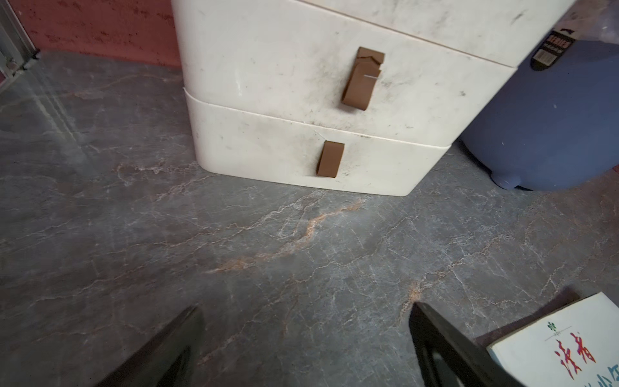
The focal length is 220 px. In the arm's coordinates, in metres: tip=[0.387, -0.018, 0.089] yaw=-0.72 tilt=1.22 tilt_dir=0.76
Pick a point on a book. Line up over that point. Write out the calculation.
Book: pixel (564, 351)
Spot straight below the gripper: (280, 347)
Offset right in the picture ≈ 0.267 m
Offset up in the picture ≈ 0.004 m
Picture right, in the arm's axes = (cos(yaw), sin(yaw)) = (cos(-0.72), sin(-0.72)) = (0.752, -0.659)
Picture up, in the arm's axes = (-sin(yaw), cos(yaw)) = (0.659, 0.752)
Move = offset right × picture right + offset up × picture up = 0.267 × (0.752, -0.659) + 0.004 × (0.659, 0.752) = (0.203, -0.173) m
Target = tip + move = (0.387, -0.018) + (0.203, -0.173) = (0.590, -0.191) m
Length of the move = √(0.203² + (-0.173)²) = 0.267 m
Lined up before moving (within 0.02 m)? 0.267 ≥ 0.02, so no
